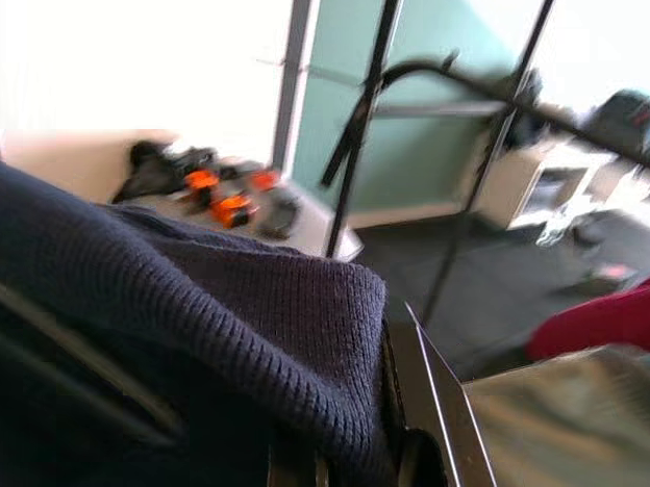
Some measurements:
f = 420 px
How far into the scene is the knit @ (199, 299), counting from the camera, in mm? 66
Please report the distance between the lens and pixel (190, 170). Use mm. 1114
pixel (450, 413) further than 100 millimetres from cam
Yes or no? no
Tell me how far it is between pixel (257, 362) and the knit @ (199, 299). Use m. 0.014
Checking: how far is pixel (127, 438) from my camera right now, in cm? 10.5
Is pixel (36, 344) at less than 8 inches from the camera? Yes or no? yes
